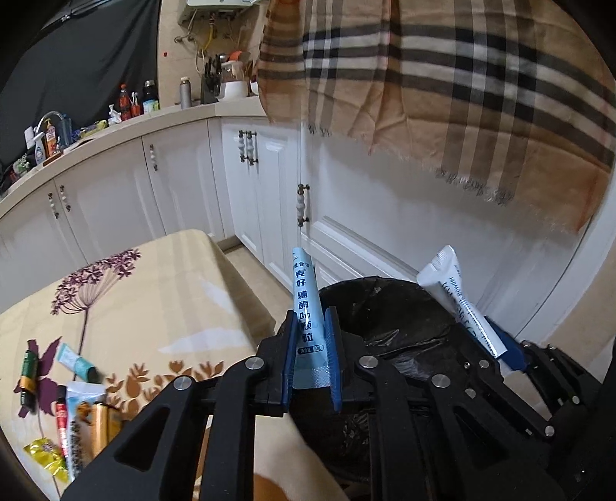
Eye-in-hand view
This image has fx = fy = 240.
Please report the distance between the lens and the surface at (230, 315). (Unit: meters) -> 0.189 meters
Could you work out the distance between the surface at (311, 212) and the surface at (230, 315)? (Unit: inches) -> 17.5 inches
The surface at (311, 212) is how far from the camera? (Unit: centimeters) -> 59.7 centimeters
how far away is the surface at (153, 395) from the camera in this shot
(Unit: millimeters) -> 123 millimeters
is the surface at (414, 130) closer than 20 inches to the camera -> yes
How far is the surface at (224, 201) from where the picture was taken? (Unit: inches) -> 42.4 inches
